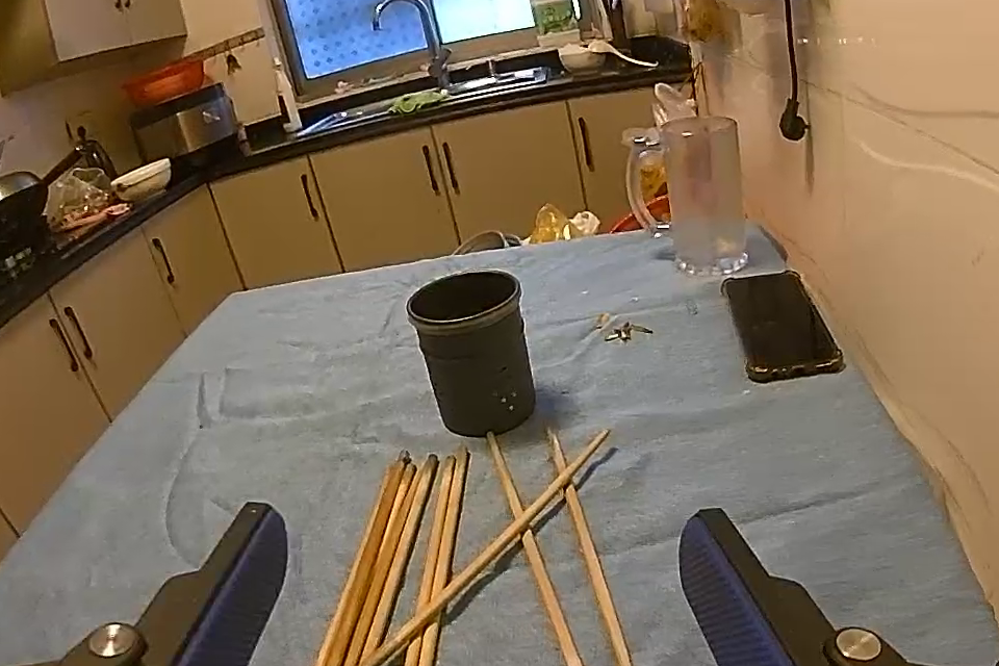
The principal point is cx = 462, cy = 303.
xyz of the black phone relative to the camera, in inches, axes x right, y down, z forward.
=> (9.8, -0.5, 19.1)
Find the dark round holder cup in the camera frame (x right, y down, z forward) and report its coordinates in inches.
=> (-0.1, 0.3, 16.9)
